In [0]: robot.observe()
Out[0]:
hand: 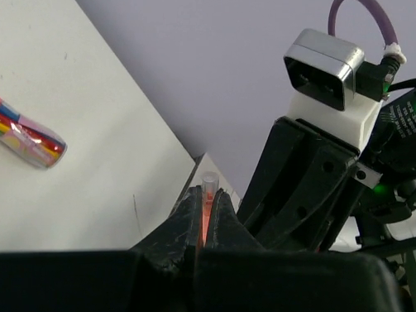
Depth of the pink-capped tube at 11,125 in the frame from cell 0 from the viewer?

0.400 m

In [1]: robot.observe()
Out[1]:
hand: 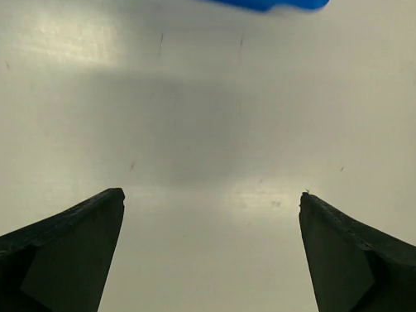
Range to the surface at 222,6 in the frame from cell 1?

0.251 m

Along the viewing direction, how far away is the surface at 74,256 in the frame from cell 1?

0.105 m

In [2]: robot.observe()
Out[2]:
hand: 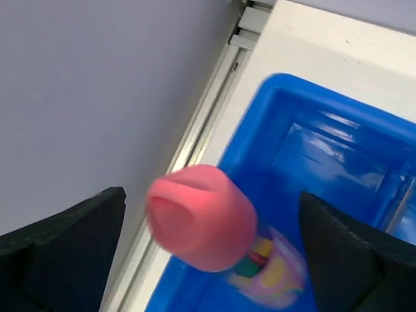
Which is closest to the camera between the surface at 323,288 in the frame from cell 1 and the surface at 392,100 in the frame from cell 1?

the surface at 323,288 in the frame from cell 1

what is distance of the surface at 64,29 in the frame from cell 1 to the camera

0.235 m

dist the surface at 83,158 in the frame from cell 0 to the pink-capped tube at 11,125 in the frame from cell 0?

0.131 m

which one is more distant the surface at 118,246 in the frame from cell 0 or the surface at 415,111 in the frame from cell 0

the surface at 118,246 in the frame from cell 0

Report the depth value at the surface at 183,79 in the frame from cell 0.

0.720 m

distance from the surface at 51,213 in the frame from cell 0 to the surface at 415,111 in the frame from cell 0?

0.431 m

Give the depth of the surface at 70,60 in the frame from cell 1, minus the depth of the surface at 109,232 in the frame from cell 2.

0.107 m

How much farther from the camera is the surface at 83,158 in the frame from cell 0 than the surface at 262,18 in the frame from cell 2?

0.221 m

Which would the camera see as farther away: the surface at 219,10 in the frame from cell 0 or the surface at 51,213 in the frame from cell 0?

the surface at 219,10 in the frame from cell 0

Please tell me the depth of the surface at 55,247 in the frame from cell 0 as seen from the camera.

0.427 m

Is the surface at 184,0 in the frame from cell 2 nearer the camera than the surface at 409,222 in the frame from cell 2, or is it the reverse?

the surface at 409,222 in the frame from cell 2

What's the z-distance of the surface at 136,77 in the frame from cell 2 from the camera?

0.251 m

